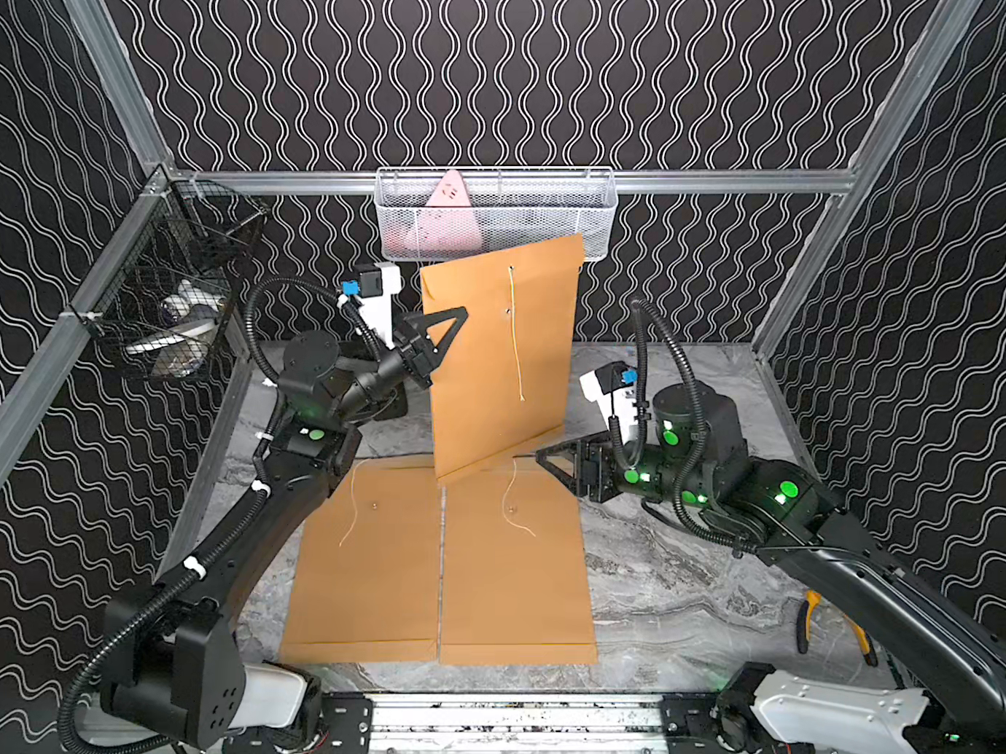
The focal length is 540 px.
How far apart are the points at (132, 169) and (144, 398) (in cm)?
37.3
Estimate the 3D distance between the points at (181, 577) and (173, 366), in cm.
44.8
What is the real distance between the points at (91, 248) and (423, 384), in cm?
55.1
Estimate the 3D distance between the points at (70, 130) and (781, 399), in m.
1.358
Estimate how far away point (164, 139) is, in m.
0.903
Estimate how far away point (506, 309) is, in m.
0.700
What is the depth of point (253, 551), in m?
0.478
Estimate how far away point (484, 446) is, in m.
0.807
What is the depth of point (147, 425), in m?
0.911
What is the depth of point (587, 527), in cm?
95.6
